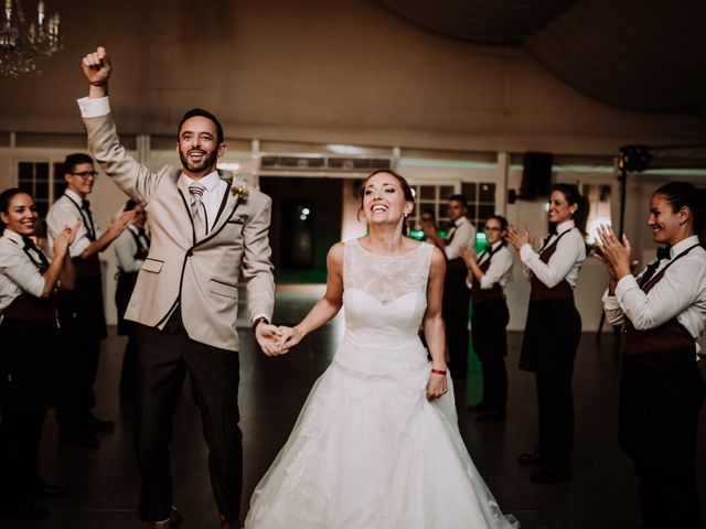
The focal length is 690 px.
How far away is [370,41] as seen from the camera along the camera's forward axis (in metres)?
9.47

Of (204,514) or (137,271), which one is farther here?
(137,271)

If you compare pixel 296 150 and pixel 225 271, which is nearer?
pixel 225 271

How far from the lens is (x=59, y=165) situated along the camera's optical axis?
918 centimetres

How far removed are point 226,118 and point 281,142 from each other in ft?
2.65

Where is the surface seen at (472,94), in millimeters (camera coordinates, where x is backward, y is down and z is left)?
(-9656, -2393, -1680)

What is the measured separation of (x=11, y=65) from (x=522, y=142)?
6.53m

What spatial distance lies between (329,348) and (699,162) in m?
6.00

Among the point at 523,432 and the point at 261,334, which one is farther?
the point at 523,432

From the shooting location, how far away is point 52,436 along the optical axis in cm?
445

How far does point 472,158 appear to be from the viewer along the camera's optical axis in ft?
32.6

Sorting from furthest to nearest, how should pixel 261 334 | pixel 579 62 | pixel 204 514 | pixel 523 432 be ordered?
pixel 579 62, pixel 523 432, pixel 204 514, pixel 261 334

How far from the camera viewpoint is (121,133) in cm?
917

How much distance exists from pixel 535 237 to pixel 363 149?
2738 millimetres

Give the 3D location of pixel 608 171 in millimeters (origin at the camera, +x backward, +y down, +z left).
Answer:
(-9914, -1344, -3681)

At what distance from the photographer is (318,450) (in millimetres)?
2570

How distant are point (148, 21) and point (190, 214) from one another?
7340mm

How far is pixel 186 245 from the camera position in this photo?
2.70 meters

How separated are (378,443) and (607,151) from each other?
831 cm

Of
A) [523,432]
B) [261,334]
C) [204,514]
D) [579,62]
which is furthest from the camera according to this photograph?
[579,62]

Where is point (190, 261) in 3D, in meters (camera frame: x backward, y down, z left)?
(-2.70, -0.01, 0.64)

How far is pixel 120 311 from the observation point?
577cm

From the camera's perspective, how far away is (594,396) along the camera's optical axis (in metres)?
5.95
